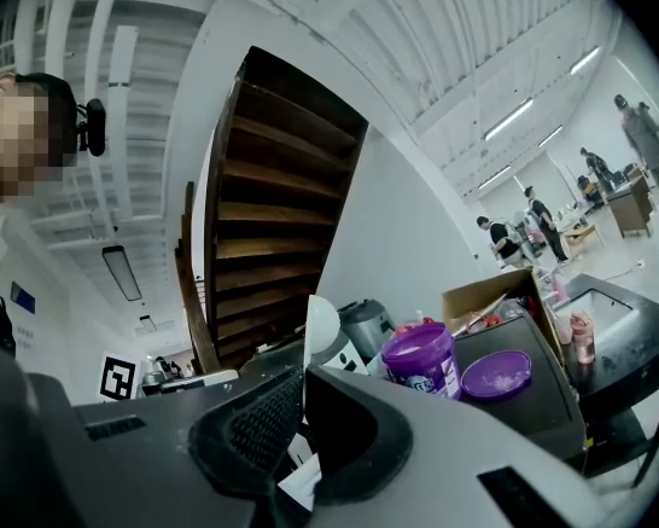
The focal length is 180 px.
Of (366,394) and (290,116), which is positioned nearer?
(366,394)

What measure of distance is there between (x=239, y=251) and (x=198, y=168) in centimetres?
68.5

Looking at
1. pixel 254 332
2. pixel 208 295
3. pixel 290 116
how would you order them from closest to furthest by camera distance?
pixel 290 116
pixel 208 295
pixel 254 332

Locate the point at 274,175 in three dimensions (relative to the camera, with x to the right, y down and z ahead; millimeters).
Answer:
(-384, -648, 1219)

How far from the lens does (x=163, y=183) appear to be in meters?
0.913

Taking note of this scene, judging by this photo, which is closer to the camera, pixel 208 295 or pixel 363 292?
pixel 208 295

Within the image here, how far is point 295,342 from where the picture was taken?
0.851 meters

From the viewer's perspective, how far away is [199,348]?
1.278 m

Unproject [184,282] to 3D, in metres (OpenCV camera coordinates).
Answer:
(-1.425, 0.164, 1.448)

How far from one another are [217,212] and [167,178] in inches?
20.14

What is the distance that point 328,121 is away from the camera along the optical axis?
140.2 centimetres

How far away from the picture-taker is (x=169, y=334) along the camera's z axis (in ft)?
10.450

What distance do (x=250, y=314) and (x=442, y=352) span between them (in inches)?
71.01

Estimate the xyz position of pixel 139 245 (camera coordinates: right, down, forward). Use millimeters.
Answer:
(-2118, -248, 1400)

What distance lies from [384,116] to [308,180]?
914 mm

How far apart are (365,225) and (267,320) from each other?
1.436 m

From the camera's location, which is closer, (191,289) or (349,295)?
(191,289)

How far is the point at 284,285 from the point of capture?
195.2 cm

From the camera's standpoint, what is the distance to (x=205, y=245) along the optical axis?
3.497 feet

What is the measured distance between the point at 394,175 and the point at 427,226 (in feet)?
1.790

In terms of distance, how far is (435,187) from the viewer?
58.60 inches

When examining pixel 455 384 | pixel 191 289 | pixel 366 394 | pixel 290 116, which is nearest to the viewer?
pixel 366 394

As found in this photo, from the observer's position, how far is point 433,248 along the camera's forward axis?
4.766 feet
